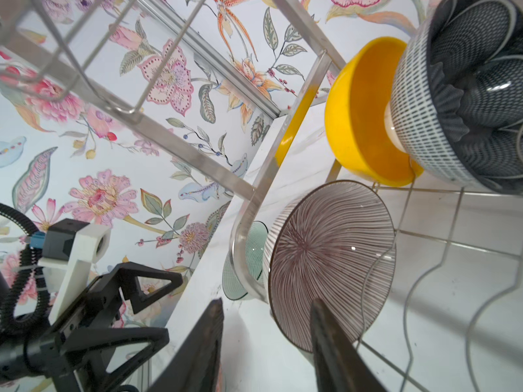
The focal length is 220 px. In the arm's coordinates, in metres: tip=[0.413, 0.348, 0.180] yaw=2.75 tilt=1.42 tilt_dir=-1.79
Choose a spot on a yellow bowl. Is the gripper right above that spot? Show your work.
Yellow bowl: at (352, 136)
Where the gripper would land: (424, 378)
Gap right in the picture ≈ 0.062 m, after correcting for the viewing angle (in raw pixels, the point is left of the landing spot)
Gap up in the picture ≈ 0.100 m
Picture right, in the arm's axes = (cos(yaw), sin(yaw)) = (cos(2.75), sin(2.75)) = (-0.924, 0.382)
Picture up, in the arm's axes = (-sin(yaw), cos(yaw)) = (-0.382, -0.924)
Move = gap right · picture right + gap up · picture up = 0.062 · (-0.924, 0.382) + 0.100 · (-0.382, -0.924) = (-0.095, -0.069) m
New position = tip + move = (0.413, 0.348) + (-0.095, -0.069) = (0.318, 0.279) m
Distance to move = √((-0.095)² + (-0.069)²) = 0.117 m
Lined up (within 0.02 m)? 0.117 ≥ 0.02, so no
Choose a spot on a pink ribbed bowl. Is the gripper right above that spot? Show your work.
Pink ribbed bowl: at (331, 258)
Where the gripper would land: (424, 378)
Gap right in the picture ≈ -0.013 m
Gap up in the picture ≈ 0.073 m
Picture right, in the arm's axes = (cos(yaw), sin(yaw)) = (cos(2.75), sin(2.75)) = (-0.924, 0.382)
Picture up, in the arm's axes = (-sin(yaw), cos(yaw)) = (-0.382, -0.924)
Move = gap right · picture right + gap up · picture up = -0.013 · (-0.924, 0.382) + 0.073 · (-0.382, -0.924) = (-0.016, -0.072) m
New position = tip + move = (0.413, 0.348) + (-0.016, -0.072) = (0.397, 0.276) m
Distance to move = √((-0.016)² + (-0.072)²) = 0.074 m
Lined up (within 0.02 m)? 0.074 ≥ 0.02, so no
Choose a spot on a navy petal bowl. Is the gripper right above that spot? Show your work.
Navy petal bowl: at (488, 101)
Where the gripper would land: (424, 378)
Gap right in the picture ≈ 0.143 m
Gap up in the picture ≈ 0.120 m
Picture right, in the arm's axes = (cos(yaw), sin(yaw)) = (cos(2.75), sin(2.75)) = (-0.924, 0.382)
Picture up, in the arm's axes = (-sin(yaw), cos(yaw)) = (-0.382, -0.924)
Move = gap right · picture right + gap up · picture up = 0.143 · (-0.924, 0.382) + 0.120 · (-0.382, -0.924) = (-0.178, -0.056) m
New position = tip + move = (0.413, 0.348) + (-0.178, -0.056) = (0.235, 0.292) m
Distance to move = √((-0.178)² + (-0.056)²) = 0.187 m
Lined up (within 0.02 m)? 0.187 ≥ 0.02, so no
